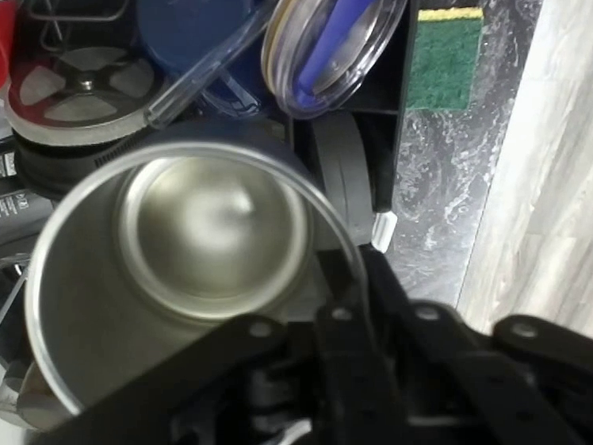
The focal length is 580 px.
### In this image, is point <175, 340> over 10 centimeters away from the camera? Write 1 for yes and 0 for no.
1

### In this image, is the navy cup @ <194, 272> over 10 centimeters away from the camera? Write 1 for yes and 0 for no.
1

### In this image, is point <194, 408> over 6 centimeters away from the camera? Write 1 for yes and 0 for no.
1

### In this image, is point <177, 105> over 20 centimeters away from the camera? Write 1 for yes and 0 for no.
1

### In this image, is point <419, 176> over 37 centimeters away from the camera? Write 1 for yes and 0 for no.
1

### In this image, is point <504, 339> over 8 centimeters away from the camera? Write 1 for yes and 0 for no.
1

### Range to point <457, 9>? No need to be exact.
Approx. 44 centimeters.

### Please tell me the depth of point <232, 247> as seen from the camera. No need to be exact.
Approx. 22 centimeters.

